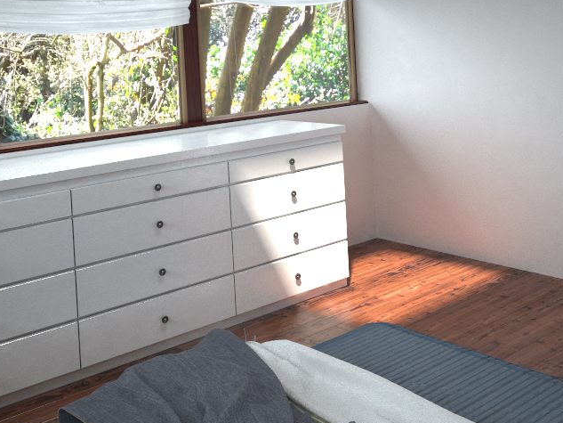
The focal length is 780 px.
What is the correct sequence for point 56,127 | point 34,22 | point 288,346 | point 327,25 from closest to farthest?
point 288,346 < point 34,22 < point 56,127 < point 327,25

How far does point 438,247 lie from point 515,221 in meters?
0.62

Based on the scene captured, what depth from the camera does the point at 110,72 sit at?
4.08m

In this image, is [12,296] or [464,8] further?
[464,8]

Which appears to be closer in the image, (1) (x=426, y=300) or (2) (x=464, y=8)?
(1) (x=426, y=300)

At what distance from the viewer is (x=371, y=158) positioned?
205 inches

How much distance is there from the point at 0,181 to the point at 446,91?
8.63 feet

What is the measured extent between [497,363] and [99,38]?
2563 millimetres

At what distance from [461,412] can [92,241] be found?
1737 millimetres

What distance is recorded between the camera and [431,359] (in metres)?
2.66

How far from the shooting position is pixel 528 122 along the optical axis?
4.20 meters

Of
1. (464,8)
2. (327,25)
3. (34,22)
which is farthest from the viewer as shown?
(327,25)

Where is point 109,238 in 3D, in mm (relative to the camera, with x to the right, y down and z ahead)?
(-723, 102, 3433)

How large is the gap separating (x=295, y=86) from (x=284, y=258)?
1290 millimetres

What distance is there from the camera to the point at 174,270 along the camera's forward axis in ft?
12.0

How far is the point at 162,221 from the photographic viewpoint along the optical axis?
3.58m

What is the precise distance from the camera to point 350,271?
4.66m

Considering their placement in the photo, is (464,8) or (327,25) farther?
(327,25)

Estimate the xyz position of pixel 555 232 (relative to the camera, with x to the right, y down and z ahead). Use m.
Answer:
(1.48, 0.12, 4.23)

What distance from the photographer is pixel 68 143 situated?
3.89 m

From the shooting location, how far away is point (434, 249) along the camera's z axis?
4.95 m

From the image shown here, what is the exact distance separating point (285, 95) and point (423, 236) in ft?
4.08

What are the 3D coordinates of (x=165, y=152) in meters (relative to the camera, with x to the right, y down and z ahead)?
(-0.52, -0.27, 3.57)
